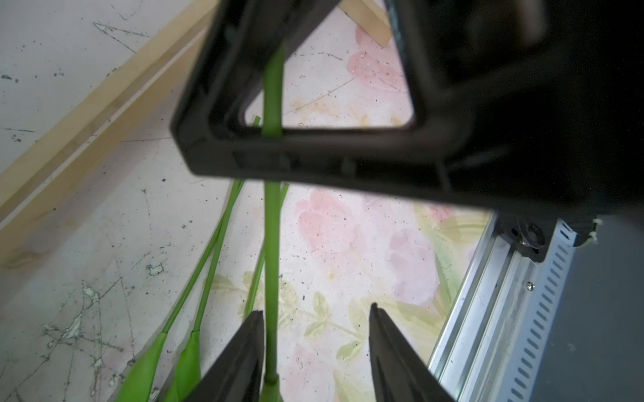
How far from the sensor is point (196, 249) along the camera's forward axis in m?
0.197

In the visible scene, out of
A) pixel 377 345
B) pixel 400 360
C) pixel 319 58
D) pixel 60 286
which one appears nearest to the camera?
pixel 400 360

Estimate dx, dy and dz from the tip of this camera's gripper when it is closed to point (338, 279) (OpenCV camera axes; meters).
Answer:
(0.021, 0.027, 0.129)

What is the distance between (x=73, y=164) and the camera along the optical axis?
0.547ft

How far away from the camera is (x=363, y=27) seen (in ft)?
0.884

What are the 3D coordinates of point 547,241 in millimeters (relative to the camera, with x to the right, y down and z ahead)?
(282, 53, 276)

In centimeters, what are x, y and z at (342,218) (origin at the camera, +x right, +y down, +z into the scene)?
(2.6, 2.2, 23.4)

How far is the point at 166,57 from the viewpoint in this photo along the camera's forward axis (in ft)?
0.576

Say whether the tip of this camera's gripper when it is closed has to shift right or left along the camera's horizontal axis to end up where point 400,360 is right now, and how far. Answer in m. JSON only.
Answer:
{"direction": "right", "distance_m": 0.025}

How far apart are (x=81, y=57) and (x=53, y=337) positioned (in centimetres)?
21.4

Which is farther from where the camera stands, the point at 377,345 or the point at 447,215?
the point at 447,215

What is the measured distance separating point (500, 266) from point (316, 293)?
0.749ft

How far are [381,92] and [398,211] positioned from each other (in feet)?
0.433

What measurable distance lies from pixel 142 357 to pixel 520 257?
1.310 feet

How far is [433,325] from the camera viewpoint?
0.794 feet

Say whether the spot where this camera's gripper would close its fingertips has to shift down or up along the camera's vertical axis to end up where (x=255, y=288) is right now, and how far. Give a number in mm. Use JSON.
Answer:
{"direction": "down", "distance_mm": 28}

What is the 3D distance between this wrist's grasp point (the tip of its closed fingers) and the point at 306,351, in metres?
0.141

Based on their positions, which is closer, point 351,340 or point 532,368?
point 351,340

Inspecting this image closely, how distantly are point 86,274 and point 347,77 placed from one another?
0.295 meters

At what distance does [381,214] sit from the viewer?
0.804 ft

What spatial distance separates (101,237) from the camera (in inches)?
7.16

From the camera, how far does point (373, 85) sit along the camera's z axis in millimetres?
264

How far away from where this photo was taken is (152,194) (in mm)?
195

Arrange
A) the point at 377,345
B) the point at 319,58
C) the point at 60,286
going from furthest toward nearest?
the point at 319,58, the point at 60,286, the point at 377,345

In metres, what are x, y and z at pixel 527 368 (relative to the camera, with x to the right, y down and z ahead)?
(0.240, 0.185, 0.257)

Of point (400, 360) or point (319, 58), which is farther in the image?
point (319, 58)

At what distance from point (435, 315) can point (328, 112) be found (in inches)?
9.32
